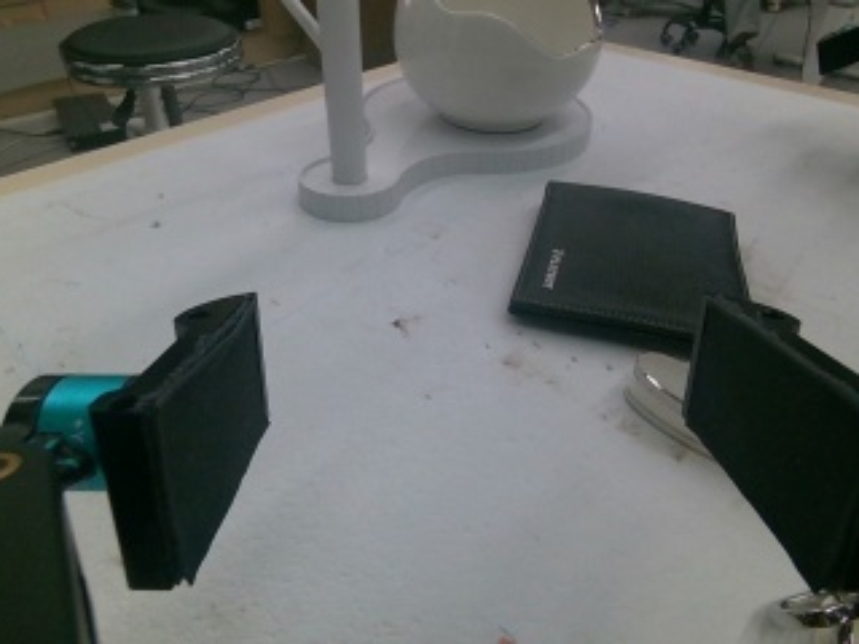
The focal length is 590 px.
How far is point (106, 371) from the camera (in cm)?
22.5
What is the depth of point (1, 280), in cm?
26.9
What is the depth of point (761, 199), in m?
0.353
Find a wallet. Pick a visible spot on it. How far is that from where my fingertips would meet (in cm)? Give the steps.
Where the fingertips would meet: at (474, 360), depth: about 11.4 cm
Wallet: at (632, 264), depth: about 26.6 cm
Ahead = object depth - fingertip depth = 26.6 - 11.4 = 15.2 cm
Right of the fingertips: about 8.5 cm
Down from the fingertips: about -3.4 cm
Distance = sqrt(ahead^2 + right^2 + down^2) = sqrt(15.2^2 + 8.5^2 + (-3.4)^2) = 17.7 cm
